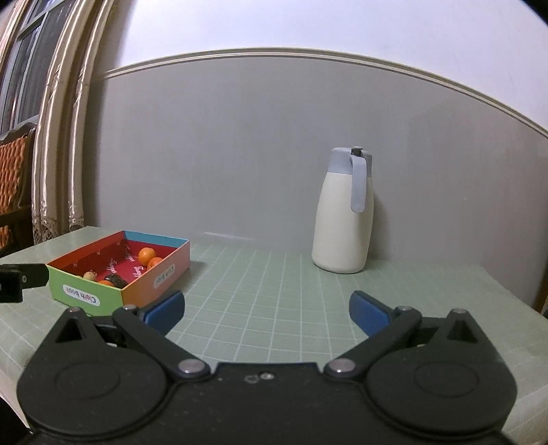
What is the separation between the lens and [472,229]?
0.577 metres

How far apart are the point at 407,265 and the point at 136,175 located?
2.660ft

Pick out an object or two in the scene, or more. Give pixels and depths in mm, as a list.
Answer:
- cream thermos jug [344,212]: 488 mm

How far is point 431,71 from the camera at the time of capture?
0.515 metres

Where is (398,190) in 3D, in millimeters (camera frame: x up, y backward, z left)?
(111, -591, -337)

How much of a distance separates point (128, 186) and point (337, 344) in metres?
0.719

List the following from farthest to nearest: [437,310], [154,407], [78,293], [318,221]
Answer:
[318,221] → [437,310] → [78,293] → [154,407]

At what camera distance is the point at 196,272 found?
1.528 feet

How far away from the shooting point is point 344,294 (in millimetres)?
428

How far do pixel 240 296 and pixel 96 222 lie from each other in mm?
660

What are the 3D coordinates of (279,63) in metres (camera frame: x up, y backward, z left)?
(0.450, -0.562, -0.027)

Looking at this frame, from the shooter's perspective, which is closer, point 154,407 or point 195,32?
point 154,407

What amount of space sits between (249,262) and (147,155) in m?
0.445

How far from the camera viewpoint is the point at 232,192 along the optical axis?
653mm

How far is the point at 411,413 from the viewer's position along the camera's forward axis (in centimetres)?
3.5

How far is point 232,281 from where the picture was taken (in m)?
0.446

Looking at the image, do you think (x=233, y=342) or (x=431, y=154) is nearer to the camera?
(x=233, y=342)

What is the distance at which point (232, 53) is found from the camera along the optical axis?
1.848ft
